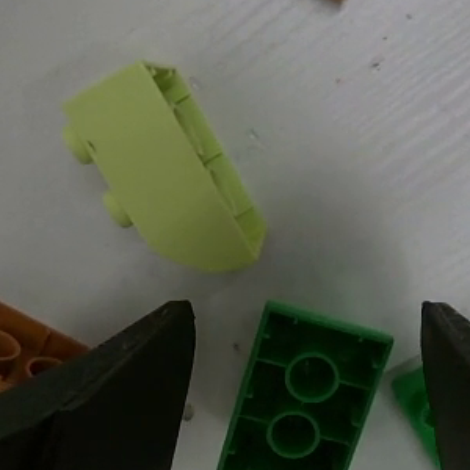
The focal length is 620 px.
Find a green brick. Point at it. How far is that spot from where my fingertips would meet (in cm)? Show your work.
Where the fingertips would meet: at (303, 315), depth ≈ 14.9 cm
Green brick: at (314, 372), depth ≈ 15.2 cm
Ahead = object depth - fingertip depth = 15.2 - 14.9 = 0.3 cm
Right of the fingertips ≈ 0.3 cm
Down from the fingertips ≈ 1.4 cm
Total distance = √(ahead² + right² + down²) = √(0.3² + 0.3² + 1.4²) = 1.5 cm
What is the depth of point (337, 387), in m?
0.154
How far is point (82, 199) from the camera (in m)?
0.157
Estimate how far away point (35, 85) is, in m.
0.150
